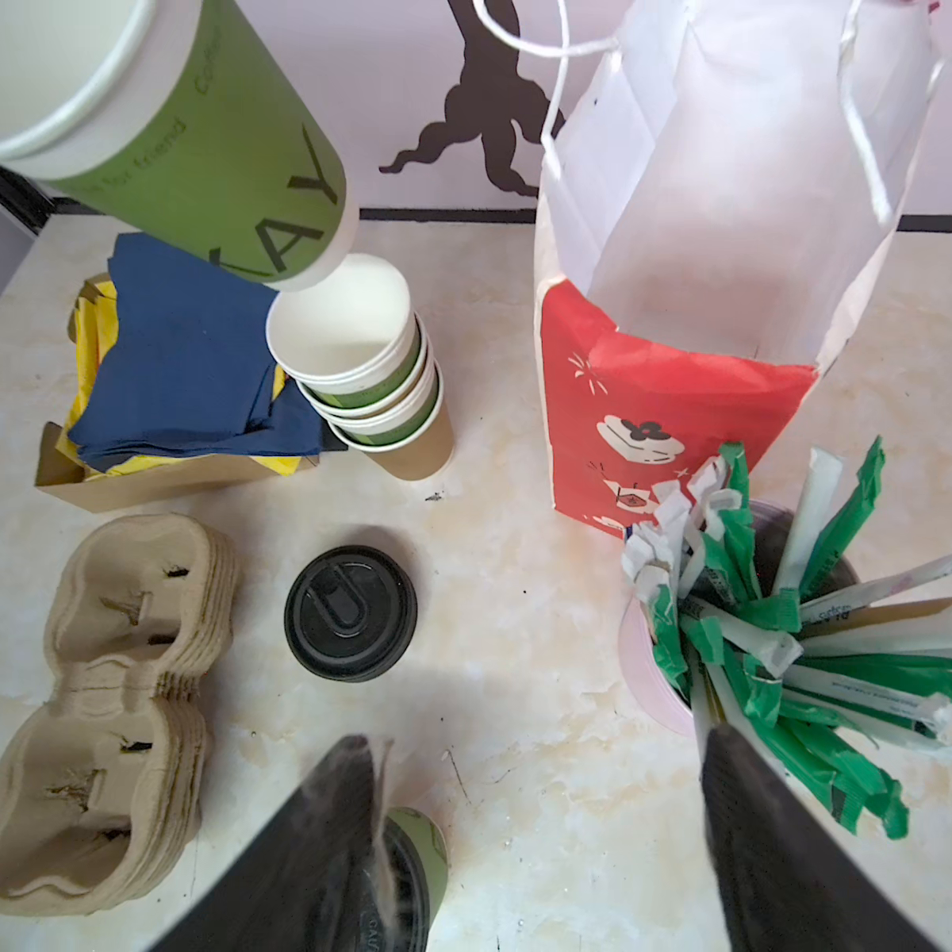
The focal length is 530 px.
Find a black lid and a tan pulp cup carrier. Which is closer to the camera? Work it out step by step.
Black lid: at (353, 606), depth ≈ 37.5 cm
Tan pulp cup carrier: at (89, 818), depth ≈ 34.0 cm
Compare the depths: 34.0 < 37.5
Closer to the camera: tan pulp cup carrier
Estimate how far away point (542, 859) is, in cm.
34.3
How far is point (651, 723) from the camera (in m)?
0.367
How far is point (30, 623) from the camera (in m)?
0.436
